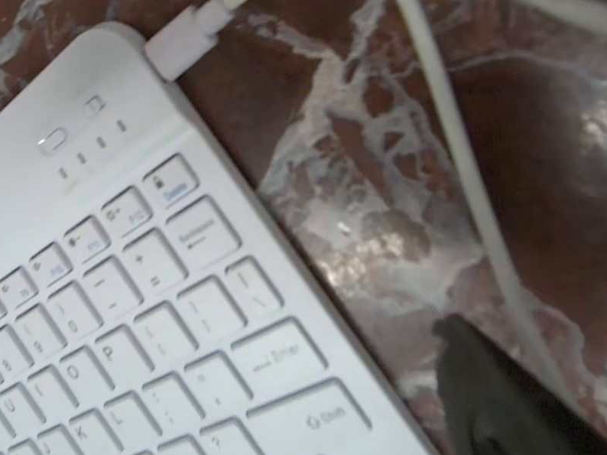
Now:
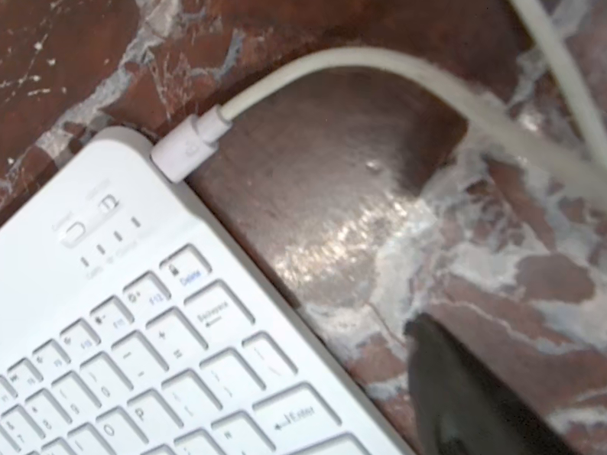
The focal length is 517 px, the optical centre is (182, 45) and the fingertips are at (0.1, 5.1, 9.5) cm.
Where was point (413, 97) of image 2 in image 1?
[265, 53]
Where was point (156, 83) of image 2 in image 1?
[46, 41]
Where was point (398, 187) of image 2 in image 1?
[256, 142]
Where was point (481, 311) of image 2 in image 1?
[332, 270]
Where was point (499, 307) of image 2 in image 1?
[348, 265]
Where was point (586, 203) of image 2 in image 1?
[417, 159]
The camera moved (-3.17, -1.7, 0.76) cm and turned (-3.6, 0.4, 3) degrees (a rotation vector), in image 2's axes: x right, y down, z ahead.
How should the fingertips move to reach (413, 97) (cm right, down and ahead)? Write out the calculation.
In image 1: (265, 53)
Lens distortion: small
Corrected for the turn = (265, 53) rotated by (3.6, -0.4, -3) degrees = (261, 16)
Parallax in x = 261 - 413 = -152 px
Pixels from centre = 261 - 182 = 79 px
Depth = (focal length * move right - pixels from centre * move ahead) / parallax = (517 * (-3.17) - 79 * 0.76) / (-152) = (-1638.89 - 60.04) / (-152) = -1698.93 / (-152) = 11.2 cm
Right of the camera = (x - centre x) * depth / focal length = (413 - 182) * 11.2 / 517 = 5.0 cm
Down from the camera = (y - centre y) * depth / focal length = (97 - 45) * 11.2 / 517 = 1.1 cm
Offset = (right, down, depth) - fingertips = (5.0, 1.1, 11.2) - (0.1, 5.1, 9.5) = (4.9, -4.0, 1.7) cm
Is that point where the fingertips would close? no
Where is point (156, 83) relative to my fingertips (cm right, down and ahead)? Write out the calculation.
In image 1: (46, 41)
Lens distortion: small
Corrected for the turn = (46, 41) rotated by (3.6, -0.4, -3) degrees = (41, 16)
Parallax in x = 41 - 156 = -115 px
Pixels from centre = 41 - 182 = -141 px
Depth = (focal length * move right - pixels from centre * move ahead) / parallax = (517 * (-3.17) - (-141) * 0.76) / (-115) = (-1638.89 - (-107.16)) / (-115) = -1531.73 / (-115) = 13.3 cm
Right of the camera = (x - centre x) * depth / focal length = (156 - 182) * 13.3 / 517 = -0.7 cm
Down from the camera = (y - centre y) * depth / focal length = (83 - 45) * 13.3 / 517 = 1.0 cm
Offset = (right, down, depth) - fingertips = (-0.7, 1.0, 13.3) - (0.1, 5.1, 9.5) = (-0.8, -4.1, 3.8) cm
Is that point where the fingertips would close? no
